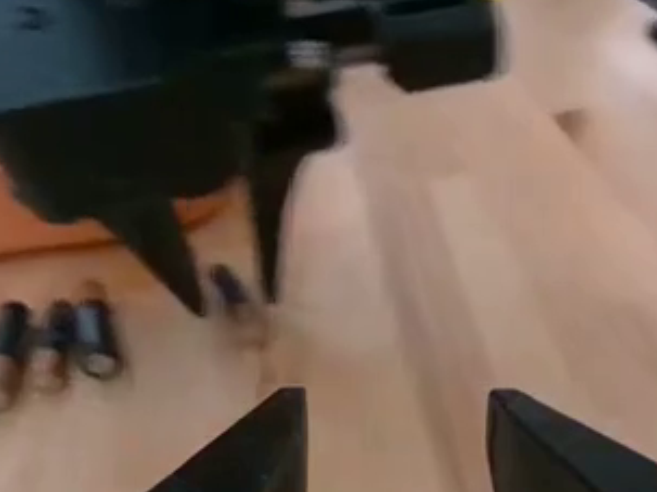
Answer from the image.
Which of point (369, 165) and point (152, 85) is at the front, depth-wise?
Point (152, 85) is the nearer one.

What's the distance to point (111, 404) from the camera position?
About 9.2 inches.

Does the camera see point (304, 371) from a shorter distance than point (61, 94)?
No.

